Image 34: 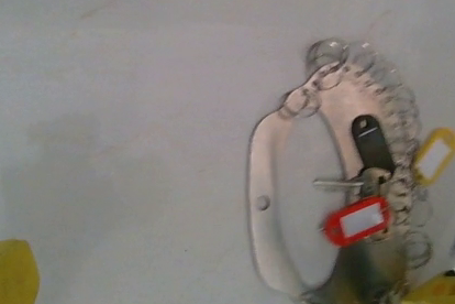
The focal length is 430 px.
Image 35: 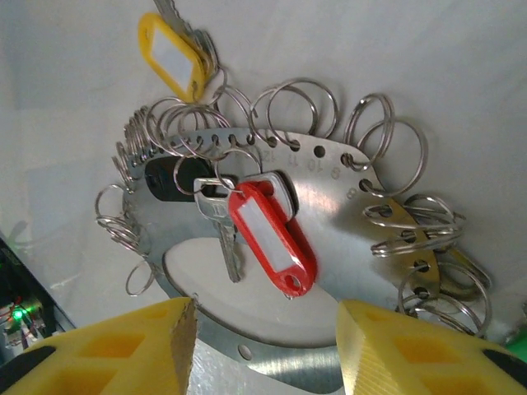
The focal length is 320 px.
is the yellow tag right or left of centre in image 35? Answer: left
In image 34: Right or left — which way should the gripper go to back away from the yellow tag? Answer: left
